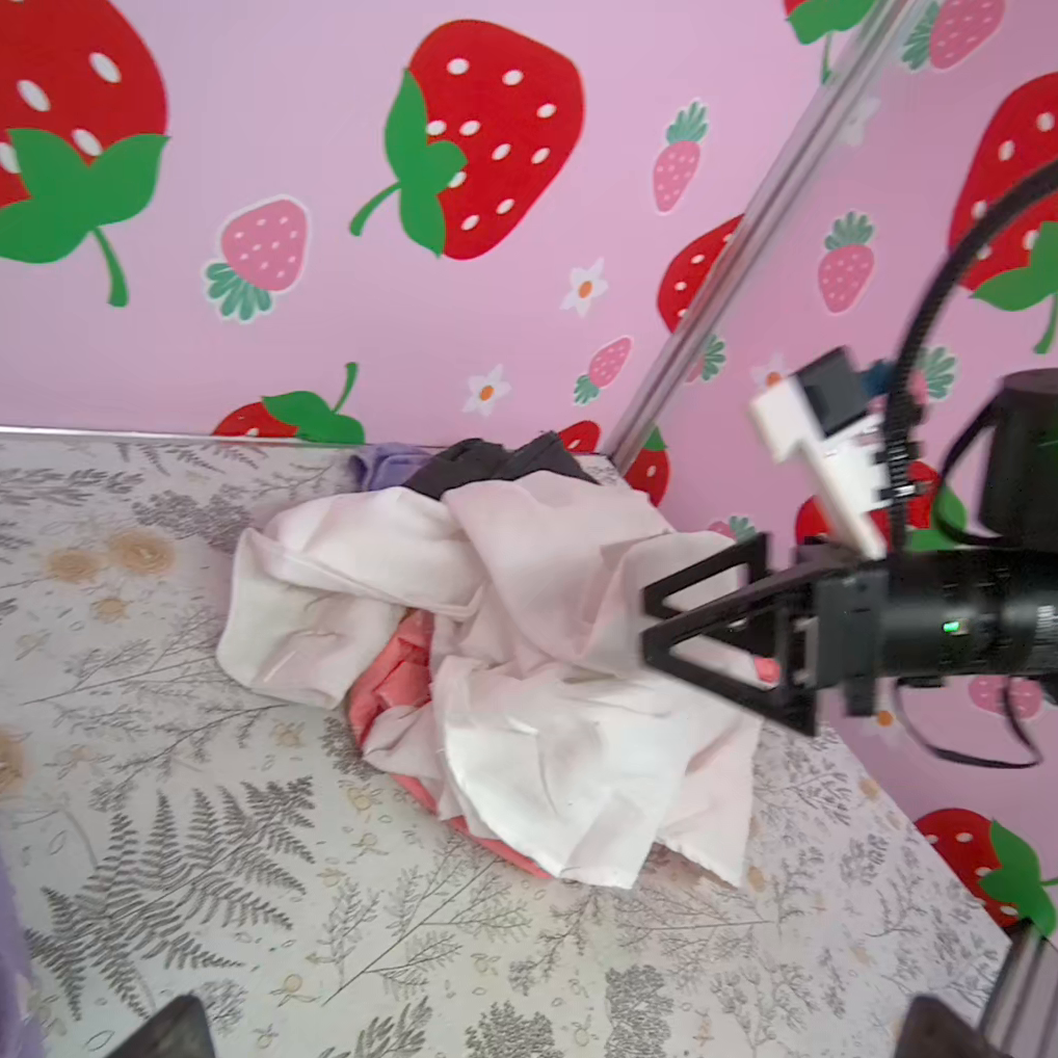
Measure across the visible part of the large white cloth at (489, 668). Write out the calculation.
Real span ≈ 21.4 cm
Edges: (473, 832), (509, 481)
Span in the image = √((509 - 473)² + (832 - 481)²) = 353 px
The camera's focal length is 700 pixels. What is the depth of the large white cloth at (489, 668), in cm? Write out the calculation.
Distance = focal length × real span / span in the image = 700 × 21.4 / 353 = 42.4 cm
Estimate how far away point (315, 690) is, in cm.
43.8
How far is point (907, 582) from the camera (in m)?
0.288
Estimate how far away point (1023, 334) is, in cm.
65.9
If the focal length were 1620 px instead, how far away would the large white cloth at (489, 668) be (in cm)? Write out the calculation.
Distance = focal length × real span / span in the image = 1620 × 21.4 / 353 = 98.2 cm
